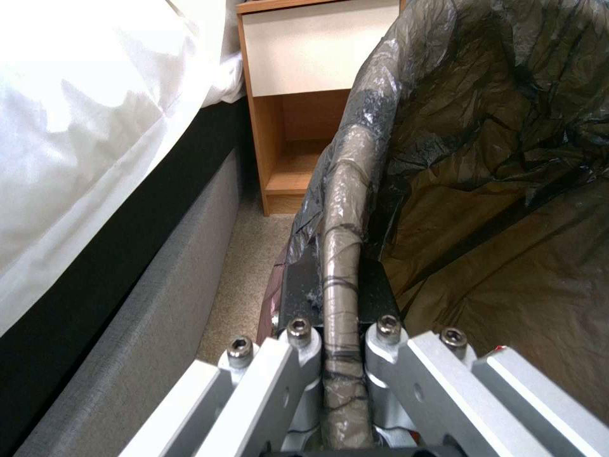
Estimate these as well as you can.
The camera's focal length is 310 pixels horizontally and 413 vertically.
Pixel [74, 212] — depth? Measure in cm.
31.0
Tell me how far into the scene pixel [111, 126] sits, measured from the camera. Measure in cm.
34.5
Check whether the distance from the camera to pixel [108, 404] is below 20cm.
No
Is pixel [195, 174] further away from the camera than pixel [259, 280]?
No
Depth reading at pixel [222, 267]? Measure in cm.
75.8
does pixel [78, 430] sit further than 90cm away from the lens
No
